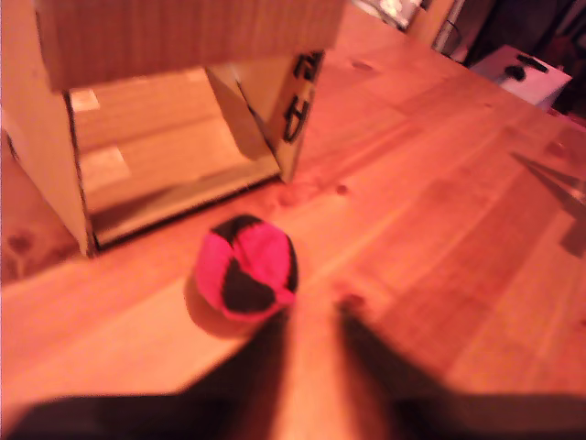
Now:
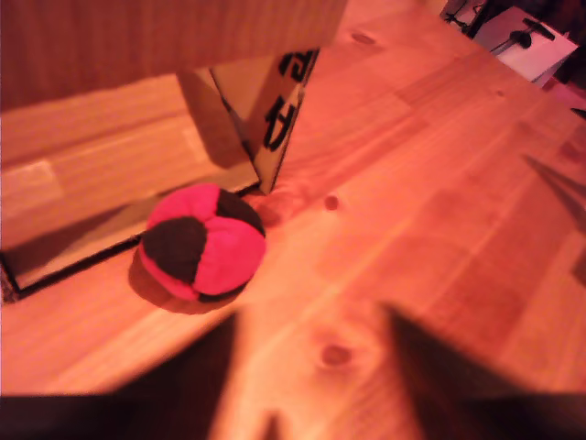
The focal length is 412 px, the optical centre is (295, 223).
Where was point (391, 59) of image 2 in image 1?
[387, 81]
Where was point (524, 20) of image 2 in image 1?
[516, 56]
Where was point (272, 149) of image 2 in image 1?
[290, 142]
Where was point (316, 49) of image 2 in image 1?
[322, 52]
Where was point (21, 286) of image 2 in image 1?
[100, 242]
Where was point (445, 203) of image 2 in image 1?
[441, 189]
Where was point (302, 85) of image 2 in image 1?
[313, 84]
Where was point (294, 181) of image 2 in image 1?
[309, 173]
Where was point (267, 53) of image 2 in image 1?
[285, 54]
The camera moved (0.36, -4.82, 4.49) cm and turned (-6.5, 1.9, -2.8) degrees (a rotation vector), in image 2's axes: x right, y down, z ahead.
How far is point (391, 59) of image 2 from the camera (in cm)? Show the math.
Same point in image 1: (387, 81)
Lens distortion: small
With the camera's turn undone = (387, 81) rotated by (6.5, -1.9, 2.8) degrees = (385, 32)
Parallax in y = 32 - 59 = -27 px
Pixels from centre = 32 - 223 = -191 px
Depth = (focal length * move down - pixels from centre * move ahead) / parallax = (412 * (-4.82) - (-191) * 4.49) / (-27) = (-1985.84 - (-857.59)) / (-27) = -1128.25 / (-27) = 41.8 cm
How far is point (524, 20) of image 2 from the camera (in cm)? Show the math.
Same point in image 1: (516, 56)
Lens distortion: small
With the camera's turn undone = (516, 56) rotated by (6.5, -1.9, 2.8) degrees = (519, 14)
Parallax in y = 14 - 20 = -6 px, too small to triangulate
Depth by eye ~ 159.0 cm
